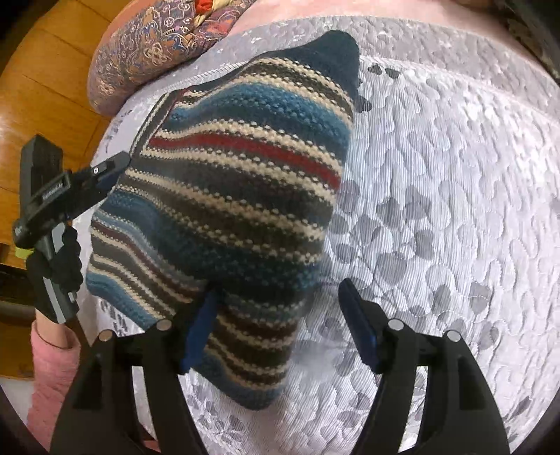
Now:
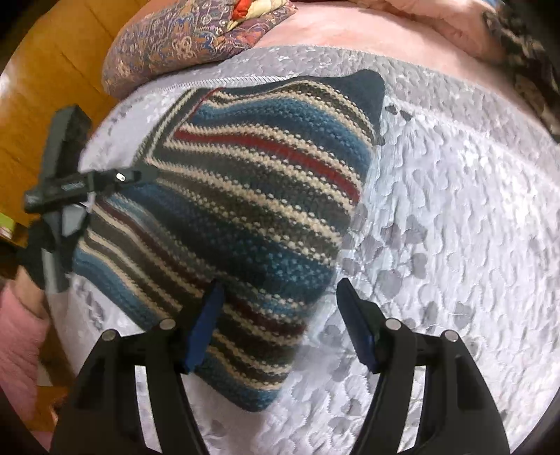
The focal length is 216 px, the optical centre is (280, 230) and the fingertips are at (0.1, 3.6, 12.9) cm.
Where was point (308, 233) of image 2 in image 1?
[274, 233]
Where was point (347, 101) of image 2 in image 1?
[310, 71]
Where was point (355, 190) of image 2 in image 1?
[330, 172]
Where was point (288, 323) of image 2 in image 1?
[270, 327]
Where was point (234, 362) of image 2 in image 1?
[229, 364]
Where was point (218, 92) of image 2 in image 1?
[189, 91]
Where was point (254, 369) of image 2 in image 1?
[247, 371]
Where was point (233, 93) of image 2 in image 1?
[202, 90]
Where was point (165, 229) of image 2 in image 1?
[149, 244]
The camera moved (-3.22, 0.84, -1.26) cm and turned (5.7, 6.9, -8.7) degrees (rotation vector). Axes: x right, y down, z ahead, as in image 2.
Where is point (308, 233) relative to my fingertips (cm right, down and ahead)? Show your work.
Same point in image 1: (274, 233)
Lens distortion: small
With the camera's turn undone = (274, 233) rotated by (-5.7, -6.9, 8.7) degrees = (246, 252)
Parallax in x = 246 - 308 = -62 px
Pixels from centre = 246 - 280 = -34 px
Depth = (focal length * move right - pixels from centre * move ahead) / parallax = (216 * (-3.22) - (-34) * (-1.26)) / (-62) = (-695.52 - 42.84) / (-62) = -738.36 / (-62) = 11.9 cm
Right of the camera = (x - centre x) * depth / focal length = (308 - 280) * 11.9 / 216 = 1.5 cm
Down from the camera = (y - centre y) * depth / focal length = (233 - 230) * 11.9 / 216 = 0.2 cm
Offset = (right, down, depth) - fingertips = (1.5, 0.2, 11.9) - (0.1, 3.6, 12.9) = (1.4, -3.4, -1.0) cm
Between the fingers? no
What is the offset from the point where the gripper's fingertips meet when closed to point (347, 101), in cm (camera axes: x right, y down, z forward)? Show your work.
Same point in image 1: (310, 71)
Lens distortion: too large to triangulate
Depth by eye ~ 13.2 cm
Right of the camera ~ 4.9 cm
Down from the camera ~ -9.4 cm
Offset = (right, down, depth) - fingertips = (4.9, -9.4, 13.2) - (0.1, 3.6, 12.9) = (4.8, -13.0, 0.3) cm
Between the fingers? no
